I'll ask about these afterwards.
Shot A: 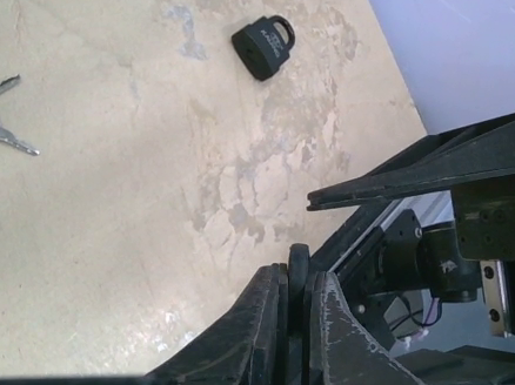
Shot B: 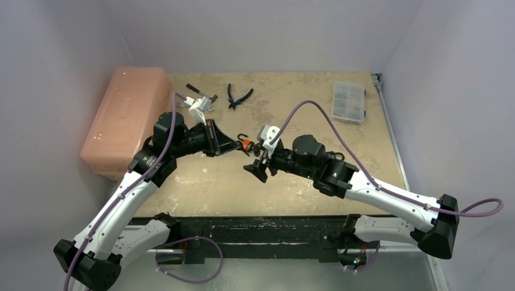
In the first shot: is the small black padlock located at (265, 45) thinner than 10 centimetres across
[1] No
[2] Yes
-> [2]
